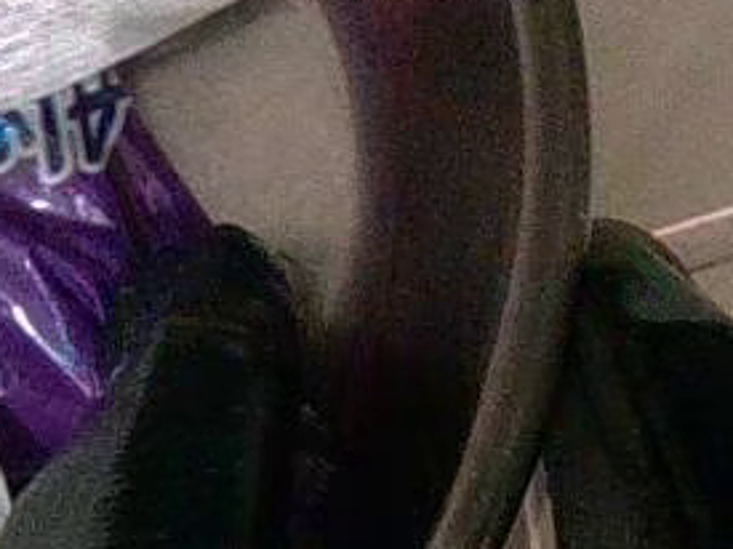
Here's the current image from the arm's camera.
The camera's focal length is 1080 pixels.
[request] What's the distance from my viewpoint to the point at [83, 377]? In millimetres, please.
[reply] around 97 millimetres
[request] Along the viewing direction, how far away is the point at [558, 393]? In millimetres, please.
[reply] around 81 millimetres
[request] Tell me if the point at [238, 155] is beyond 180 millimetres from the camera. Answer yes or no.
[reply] no
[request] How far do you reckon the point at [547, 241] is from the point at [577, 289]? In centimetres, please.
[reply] around 0.4 centimetres
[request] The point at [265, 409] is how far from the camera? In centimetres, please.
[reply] around 7.1 centimetres
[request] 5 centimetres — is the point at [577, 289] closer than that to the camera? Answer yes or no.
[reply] no
